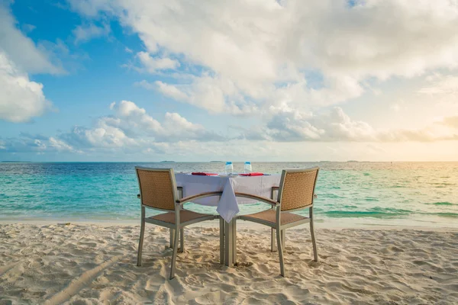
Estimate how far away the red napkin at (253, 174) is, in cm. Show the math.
Opposite edges: (239, 174), (263, 173)
Real size: about 26.4 cm
Size in the image = sqrt((263 - 239)^2 + (174 - 173)^2) = 24 px
Focal length: about 290 px
Depth = focal length * real size / size in the image = 290 * 26.4 / 24 = 319.0 cm
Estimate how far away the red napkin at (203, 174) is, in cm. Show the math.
Opposite edges: (191, 173), (218, 174)
Real size: about 29.5 cm
Size in the image = sqrt((218 - 191)^2 + (174 - 173)^2) = 27 px
Depth = focal length * real size / size in the image = 290 * 29.5 / 27 = 316.9 cm
